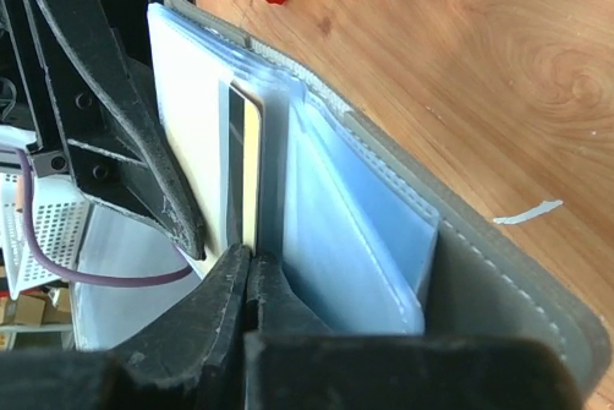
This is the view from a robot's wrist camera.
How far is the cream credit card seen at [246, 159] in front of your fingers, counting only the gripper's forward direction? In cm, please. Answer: 0.5
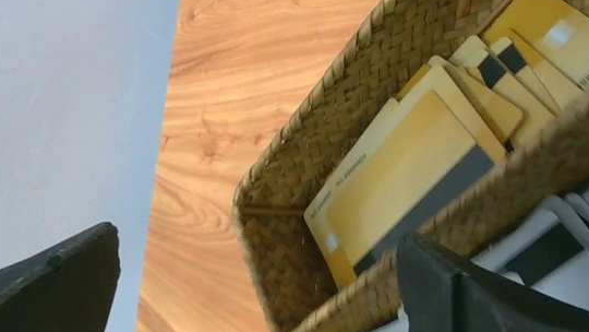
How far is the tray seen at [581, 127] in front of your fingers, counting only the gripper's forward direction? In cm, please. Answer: 1.2
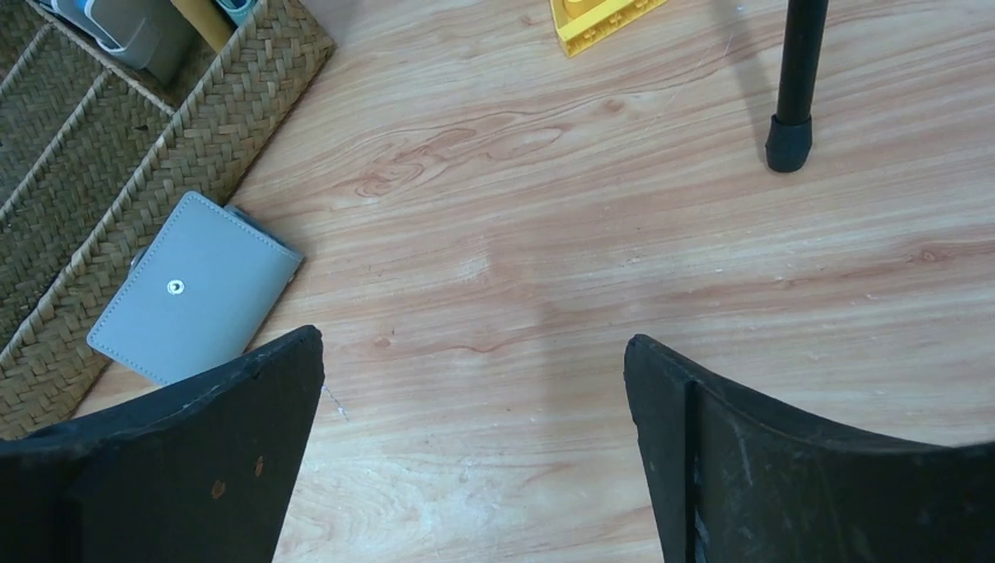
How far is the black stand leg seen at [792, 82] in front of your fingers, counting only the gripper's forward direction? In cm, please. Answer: 11.2
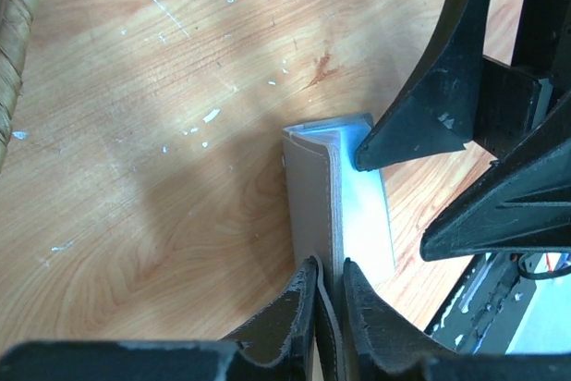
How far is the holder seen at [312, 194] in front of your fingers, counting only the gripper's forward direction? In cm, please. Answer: 1.6
